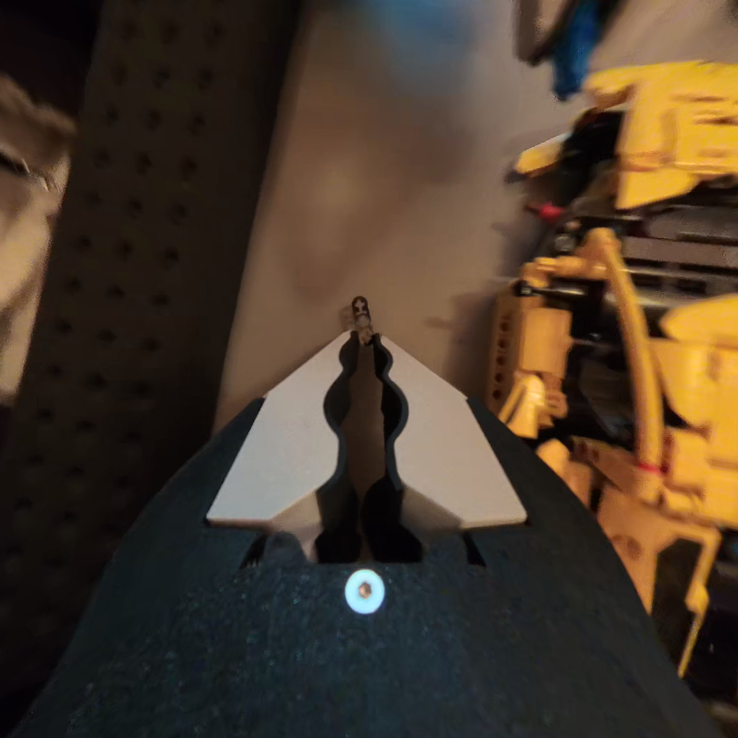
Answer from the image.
Tell which is farther away: pixel (286,359) or pixel (707,264). Answer in JSON.
Answer:
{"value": "pixel (286,359)"}
Distance from pixel (226,175) to pixel (293,296)? (in centimetres) Answer in JSON.
Answer:
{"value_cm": 6}
Given pixel (293,296) and pixel (395,348), return the one closer to the camera. Answer in JSON.
Answer:
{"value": "pixel (395,348)"}
